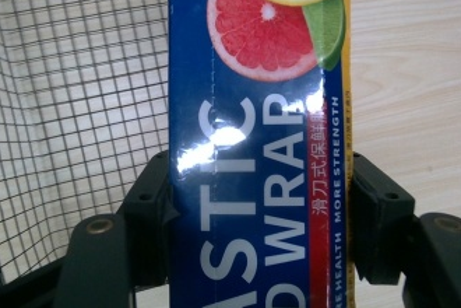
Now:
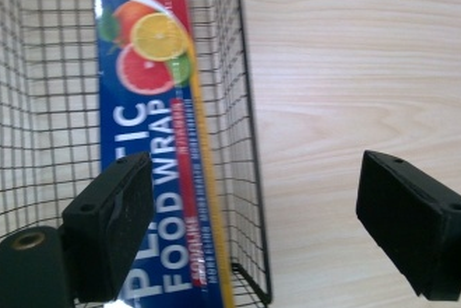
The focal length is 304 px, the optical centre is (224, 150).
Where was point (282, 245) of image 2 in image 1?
hidden
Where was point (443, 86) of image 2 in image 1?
[429, 31]
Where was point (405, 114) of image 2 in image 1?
[388, 66]
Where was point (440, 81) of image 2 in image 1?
[426, 27]
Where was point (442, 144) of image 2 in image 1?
[429, 93]
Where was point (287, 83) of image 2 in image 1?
hidden
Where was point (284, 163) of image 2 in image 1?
hidden
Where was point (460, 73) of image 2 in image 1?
[448, 15]
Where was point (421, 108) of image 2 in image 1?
[405, 58]
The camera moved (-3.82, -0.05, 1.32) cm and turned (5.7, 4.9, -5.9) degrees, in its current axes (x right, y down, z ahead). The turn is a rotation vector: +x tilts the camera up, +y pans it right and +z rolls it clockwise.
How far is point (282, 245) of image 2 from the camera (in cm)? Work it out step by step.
Same point in image 1: hidden, so can't triangulate
Depth ≈ 25.2 cm
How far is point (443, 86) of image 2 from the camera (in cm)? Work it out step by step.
Same point in image 1: (429, 31)
Lens distortion: small
With the camera's turn undone = (429, 31) rotated by (-5.7, -4.9, 5.9) degrees = (397, 88)
Disparity in x = 397 - 443 = -46 px
Pixels from centre = 397 - 224 = 173 px
Depth = (focal length × move right - pixels from centre × move ahead) / disparity = (304 × (-3.82) - 173 × 1.32) / (-46) = (-1161.28 - 228.36) / (-46) = -1389.64 / (-46) = 30.2 cm
